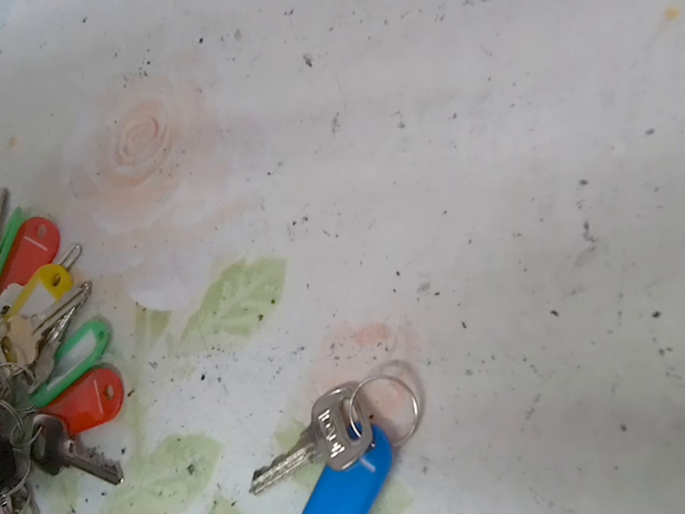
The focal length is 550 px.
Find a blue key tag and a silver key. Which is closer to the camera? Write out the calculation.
Blue key tag: at (347, 491), depth ≈ 18.2 cm
Silver key: at (57, 450), depth ≈ 24.2 cm
Depths: 18.2 < 24.2
Answer: blue key tag
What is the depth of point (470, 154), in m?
0.19
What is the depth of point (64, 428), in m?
0.24
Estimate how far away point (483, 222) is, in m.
0.18
